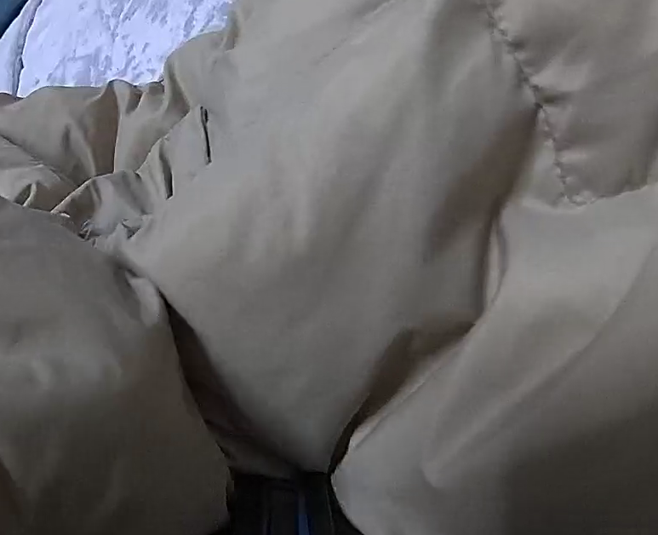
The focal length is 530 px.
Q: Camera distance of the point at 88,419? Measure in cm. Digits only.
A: 7.6
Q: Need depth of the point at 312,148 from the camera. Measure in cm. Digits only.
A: 9.4
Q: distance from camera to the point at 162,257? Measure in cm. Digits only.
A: 10.7
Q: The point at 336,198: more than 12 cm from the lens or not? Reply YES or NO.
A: NO
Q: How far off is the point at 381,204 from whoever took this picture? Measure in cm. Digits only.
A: 8.9
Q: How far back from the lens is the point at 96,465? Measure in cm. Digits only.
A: 7.5
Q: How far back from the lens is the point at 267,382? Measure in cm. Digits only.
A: 10.0
